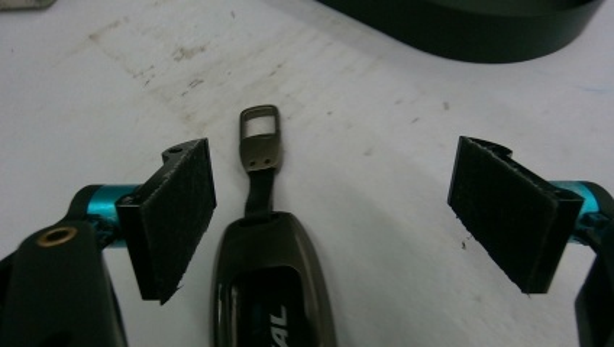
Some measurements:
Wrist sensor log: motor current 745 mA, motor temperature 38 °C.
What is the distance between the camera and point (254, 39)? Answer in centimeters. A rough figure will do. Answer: 20 cm
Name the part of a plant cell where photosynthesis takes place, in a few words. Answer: The chloroplast
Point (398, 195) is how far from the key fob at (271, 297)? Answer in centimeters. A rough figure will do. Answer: 7 cm
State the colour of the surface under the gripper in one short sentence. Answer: The surface is white.
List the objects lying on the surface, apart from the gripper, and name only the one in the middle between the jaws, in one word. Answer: Fob
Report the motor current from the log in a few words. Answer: 745 mA
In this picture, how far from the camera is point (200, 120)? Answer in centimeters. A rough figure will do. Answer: 17 cm
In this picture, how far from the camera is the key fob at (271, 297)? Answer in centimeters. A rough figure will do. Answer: 9 cm
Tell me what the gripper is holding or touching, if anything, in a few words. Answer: Nothing, the jaws are open
